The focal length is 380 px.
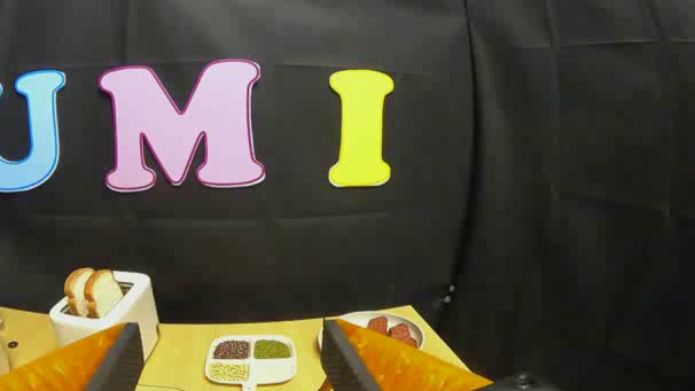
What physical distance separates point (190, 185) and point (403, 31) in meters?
0.69

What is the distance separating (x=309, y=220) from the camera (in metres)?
0.86

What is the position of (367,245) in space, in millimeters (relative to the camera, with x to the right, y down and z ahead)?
(55, 144, 929)

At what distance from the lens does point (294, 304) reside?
88.8 centimetres

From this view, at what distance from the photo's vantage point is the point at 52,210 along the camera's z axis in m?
0.62

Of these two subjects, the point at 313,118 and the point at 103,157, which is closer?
the point at 103,157

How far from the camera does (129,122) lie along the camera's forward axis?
0.66m

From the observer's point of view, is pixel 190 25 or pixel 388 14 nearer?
pixel 190 25

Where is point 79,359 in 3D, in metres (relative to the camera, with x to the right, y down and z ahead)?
(-0.084, 0.069, 0.090)

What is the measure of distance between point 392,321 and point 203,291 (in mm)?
441

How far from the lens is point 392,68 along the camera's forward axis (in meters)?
0.87

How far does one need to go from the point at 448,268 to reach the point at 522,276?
236 mm

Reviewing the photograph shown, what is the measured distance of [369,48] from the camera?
842mm

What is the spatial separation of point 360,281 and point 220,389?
505mm

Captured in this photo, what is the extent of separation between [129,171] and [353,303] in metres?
0.68

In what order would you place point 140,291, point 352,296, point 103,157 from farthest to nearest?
point 352,296 > point 103,157 > point 140,291

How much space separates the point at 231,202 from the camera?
781 mm

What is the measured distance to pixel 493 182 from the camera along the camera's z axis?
0.98 meters

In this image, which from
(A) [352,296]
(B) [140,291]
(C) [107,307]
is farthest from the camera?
(A) [352,296]

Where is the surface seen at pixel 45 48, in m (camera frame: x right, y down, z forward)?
(-0.640, -0.369, 0.540)

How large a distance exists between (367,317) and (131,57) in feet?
2.67

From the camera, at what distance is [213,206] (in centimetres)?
76.9

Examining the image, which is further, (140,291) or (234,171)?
(234,171)
